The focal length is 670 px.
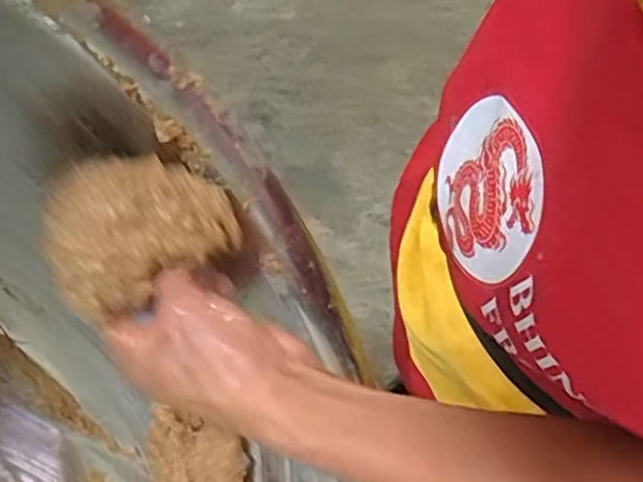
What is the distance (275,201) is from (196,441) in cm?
16.7

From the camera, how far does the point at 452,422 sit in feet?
1.053

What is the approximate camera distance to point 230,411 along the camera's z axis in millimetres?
326

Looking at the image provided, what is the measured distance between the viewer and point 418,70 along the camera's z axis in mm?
1701

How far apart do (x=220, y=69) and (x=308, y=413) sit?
4.894 ft

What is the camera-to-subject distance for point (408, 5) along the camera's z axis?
1.875 m

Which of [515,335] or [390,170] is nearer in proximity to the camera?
[515,335]

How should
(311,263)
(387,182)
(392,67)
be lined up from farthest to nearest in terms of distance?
1. (392,67)
2. (387,182)
3. (311,263)

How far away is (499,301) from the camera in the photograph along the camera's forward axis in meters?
0.323

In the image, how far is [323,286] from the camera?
0.432 m

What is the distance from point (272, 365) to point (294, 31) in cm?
162.8

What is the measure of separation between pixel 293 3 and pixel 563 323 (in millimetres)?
1781

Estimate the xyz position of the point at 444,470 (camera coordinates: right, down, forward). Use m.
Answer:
(0.056, 0.104, 0.303)

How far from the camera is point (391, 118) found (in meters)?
1.622

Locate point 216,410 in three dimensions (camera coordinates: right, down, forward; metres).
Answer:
(-0.051, 0.083, 0.328)

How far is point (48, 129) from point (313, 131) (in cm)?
126.8

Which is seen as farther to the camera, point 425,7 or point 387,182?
point 425,7

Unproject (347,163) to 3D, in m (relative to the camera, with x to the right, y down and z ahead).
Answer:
(0.063, -0.185, 1.590)

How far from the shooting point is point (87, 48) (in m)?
0.317

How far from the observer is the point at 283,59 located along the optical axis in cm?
175.9

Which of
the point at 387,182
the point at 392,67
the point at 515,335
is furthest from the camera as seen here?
the point at 392,67

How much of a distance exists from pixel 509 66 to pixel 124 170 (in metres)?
0.196

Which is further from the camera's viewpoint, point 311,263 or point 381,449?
point 311,263
